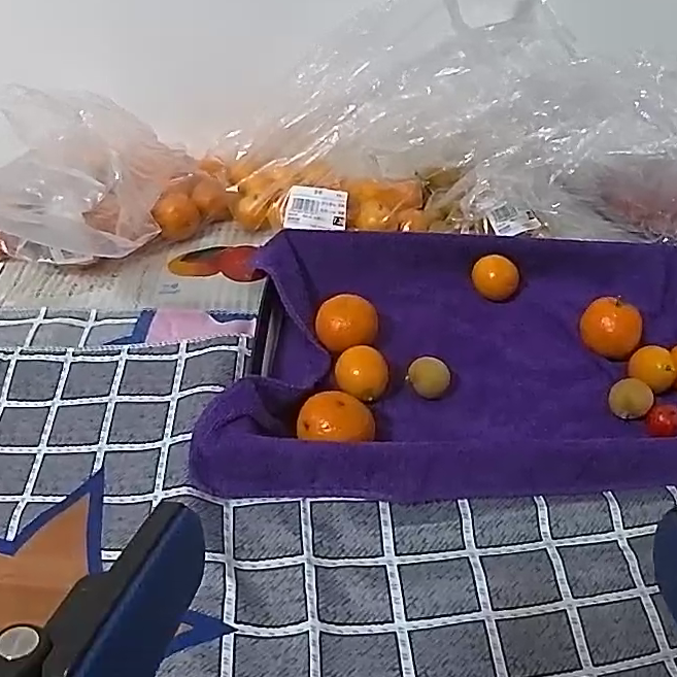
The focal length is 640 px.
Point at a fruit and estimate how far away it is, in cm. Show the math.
Location: (610, 328)
Opposite edges: (584, 311), (638, 345)
Apparent size = √((638 - 584)² + (345 - 311)²) = 64 px
Real size ≈ 4.4 cm
Distance from the camera = focal length · real size / apparent size = 640 · 4.4 / 64 = 44.0 cm
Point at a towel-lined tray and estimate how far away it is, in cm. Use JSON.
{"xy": [493, 460], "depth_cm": 32.3}
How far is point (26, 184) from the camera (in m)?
0.34
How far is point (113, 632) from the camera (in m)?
0.07
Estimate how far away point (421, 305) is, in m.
0.46
